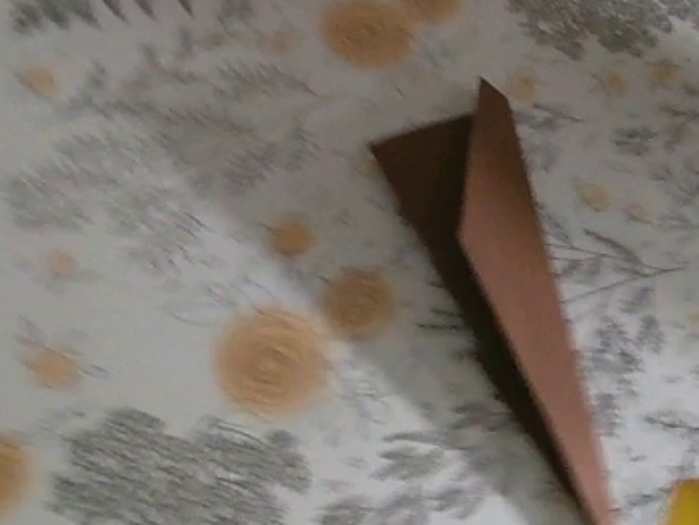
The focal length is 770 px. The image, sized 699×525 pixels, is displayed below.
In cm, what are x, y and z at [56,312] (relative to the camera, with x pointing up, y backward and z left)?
(-1.9, -28.0, 11.0)

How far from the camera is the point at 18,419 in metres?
0.26

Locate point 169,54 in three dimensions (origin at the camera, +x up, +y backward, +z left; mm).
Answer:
(95, -345, 83)

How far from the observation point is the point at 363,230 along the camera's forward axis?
1.046ft

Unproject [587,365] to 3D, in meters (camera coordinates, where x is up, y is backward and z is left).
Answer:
(-0.040, -0.307, -0.091)

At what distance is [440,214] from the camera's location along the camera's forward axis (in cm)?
32.7

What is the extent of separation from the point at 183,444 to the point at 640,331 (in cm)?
18.5

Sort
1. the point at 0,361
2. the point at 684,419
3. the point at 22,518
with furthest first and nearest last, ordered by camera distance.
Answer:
the point at 684,419 → the point at 0,361 → the point at 22,518

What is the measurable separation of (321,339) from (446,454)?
0.06 metres

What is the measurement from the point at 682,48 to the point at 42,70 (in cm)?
31.1

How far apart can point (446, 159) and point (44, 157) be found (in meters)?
0.17

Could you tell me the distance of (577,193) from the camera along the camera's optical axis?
345 mm

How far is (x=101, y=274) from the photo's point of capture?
29.0 centimetres

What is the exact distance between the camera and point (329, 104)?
0.35 meters

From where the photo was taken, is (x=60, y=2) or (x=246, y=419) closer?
(x=246, y=419)

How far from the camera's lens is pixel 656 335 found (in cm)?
31.8

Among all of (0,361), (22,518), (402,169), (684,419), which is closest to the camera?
(22,518)

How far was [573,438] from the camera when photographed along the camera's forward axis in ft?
0.92

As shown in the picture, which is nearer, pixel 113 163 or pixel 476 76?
pixel 113 163

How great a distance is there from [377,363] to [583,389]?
0.08 metres

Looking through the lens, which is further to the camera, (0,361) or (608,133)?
(608,133)

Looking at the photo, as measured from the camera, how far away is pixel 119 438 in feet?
0.86

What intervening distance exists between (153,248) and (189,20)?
0.12 m
